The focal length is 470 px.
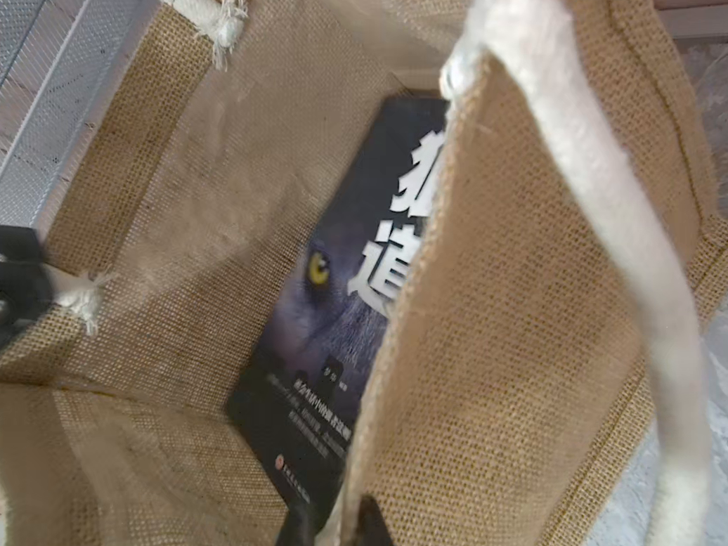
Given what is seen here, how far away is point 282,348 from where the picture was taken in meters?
0.261

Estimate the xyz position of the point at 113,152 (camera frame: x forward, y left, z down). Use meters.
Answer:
(0.206, 0.114, -0.051)

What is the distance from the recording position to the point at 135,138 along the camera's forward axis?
20.9cm

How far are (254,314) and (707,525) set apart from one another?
0.238 meters

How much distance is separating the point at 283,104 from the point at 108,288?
0.120 m

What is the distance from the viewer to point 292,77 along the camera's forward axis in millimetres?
233

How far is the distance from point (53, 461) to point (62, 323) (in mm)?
59

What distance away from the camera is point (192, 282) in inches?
9.54

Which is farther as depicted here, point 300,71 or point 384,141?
point 384,141

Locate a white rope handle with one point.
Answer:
[601, 206]

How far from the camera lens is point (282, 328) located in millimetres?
265

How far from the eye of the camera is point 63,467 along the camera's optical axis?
171 mm

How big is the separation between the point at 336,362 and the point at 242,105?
129 millimetres

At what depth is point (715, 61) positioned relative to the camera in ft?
0.921

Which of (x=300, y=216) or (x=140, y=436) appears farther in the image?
(x=300, y=216)

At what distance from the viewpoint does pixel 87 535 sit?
0.491 feet

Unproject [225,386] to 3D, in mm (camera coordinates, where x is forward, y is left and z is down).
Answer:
(268, 80, 60)

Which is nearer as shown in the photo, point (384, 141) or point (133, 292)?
point (133, 292)
